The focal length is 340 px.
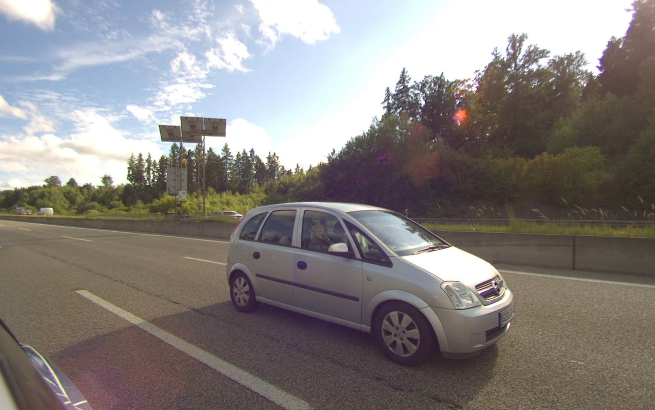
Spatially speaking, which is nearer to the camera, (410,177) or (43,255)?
(43,255)

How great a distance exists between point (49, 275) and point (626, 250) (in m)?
13.3

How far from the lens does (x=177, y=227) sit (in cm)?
2192

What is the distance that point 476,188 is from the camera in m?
33.9

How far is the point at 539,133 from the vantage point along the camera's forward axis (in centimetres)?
5404

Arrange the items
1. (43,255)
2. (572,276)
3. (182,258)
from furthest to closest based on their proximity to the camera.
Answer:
1. (43,255)
2. (182,258)
3. (572,276)

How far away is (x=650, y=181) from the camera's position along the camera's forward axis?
2427 centimetres

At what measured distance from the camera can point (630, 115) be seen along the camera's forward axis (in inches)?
1591

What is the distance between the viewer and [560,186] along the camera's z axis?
2775 cm

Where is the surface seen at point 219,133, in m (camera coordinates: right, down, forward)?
(-6.83, -4.51, 22.58)

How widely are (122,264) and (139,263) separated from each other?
0.43 m

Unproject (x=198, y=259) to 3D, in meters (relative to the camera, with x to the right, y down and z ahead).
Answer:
(-3.80, 1.66, 10.41)

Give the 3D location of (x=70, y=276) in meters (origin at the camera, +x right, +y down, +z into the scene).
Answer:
(-5.92, 1.66, 8.00)

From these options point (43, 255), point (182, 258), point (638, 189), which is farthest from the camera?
point (638, 189)

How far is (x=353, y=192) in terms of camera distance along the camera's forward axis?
39157 mm

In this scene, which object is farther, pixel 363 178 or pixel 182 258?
pixel 363 178

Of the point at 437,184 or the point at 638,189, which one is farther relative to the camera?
the point at 437,184

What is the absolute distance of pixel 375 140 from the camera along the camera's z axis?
3582 centimetres

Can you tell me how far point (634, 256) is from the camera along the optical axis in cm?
754

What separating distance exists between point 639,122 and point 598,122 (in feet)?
12.8

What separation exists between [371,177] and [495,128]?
32833 millimetres

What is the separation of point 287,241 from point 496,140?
65.3 m

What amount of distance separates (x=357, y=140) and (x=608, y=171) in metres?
24.2
